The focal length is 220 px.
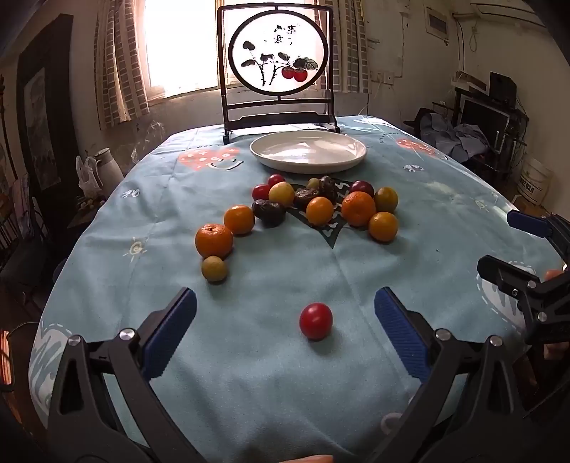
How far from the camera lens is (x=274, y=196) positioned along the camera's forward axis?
30.4 cm

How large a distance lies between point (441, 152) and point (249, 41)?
2.285 ft

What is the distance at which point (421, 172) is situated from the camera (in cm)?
40.4

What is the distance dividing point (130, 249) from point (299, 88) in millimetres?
623

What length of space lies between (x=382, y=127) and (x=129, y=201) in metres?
0.800

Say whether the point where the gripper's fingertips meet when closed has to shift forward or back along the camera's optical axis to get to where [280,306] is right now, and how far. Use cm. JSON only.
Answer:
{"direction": "forward", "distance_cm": 6.4}

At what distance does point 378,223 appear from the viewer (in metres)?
0.245

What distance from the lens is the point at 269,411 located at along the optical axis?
11.4 centimetres

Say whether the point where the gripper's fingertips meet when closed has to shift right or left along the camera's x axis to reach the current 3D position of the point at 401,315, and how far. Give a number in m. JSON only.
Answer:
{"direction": "right", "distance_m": 0.051}

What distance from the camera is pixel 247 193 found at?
353mm

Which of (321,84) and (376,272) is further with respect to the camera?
(321,84)

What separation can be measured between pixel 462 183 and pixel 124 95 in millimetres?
1516

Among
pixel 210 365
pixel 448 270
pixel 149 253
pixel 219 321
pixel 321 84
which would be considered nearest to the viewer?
pixel 210 365

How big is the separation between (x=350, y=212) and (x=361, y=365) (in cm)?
18.4

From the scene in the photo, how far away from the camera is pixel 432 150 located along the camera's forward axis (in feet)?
1.782

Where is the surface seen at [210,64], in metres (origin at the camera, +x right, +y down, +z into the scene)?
(-0.421, -0.912, 0.935)

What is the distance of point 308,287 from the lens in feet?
0.690

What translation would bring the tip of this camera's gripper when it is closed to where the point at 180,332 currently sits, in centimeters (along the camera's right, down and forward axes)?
(-4.9, 1.5, -4.5)

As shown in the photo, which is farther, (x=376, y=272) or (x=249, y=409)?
(x=376, y=272)

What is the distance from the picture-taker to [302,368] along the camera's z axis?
14.2 centimetres

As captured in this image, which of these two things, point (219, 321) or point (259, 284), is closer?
point (219, 321)

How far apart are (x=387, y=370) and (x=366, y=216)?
0.185 meters

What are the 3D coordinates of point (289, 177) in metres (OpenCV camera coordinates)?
(0.007, -0.089, 0.394)

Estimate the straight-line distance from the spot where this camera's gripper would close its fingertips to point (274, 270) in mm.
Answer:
100

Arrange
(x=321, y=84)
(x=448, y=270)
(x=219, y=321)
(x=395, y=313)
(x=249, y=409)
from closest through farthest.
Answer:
(x=395, y=313), (x=249, y=409), (x=219, y=321), (x=448, y=270), (x=321, y=84)

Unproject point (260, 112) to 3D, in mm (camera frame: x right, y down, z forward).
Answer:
(-142, -669, 1166)

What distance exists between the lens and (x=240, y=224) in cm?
26.3
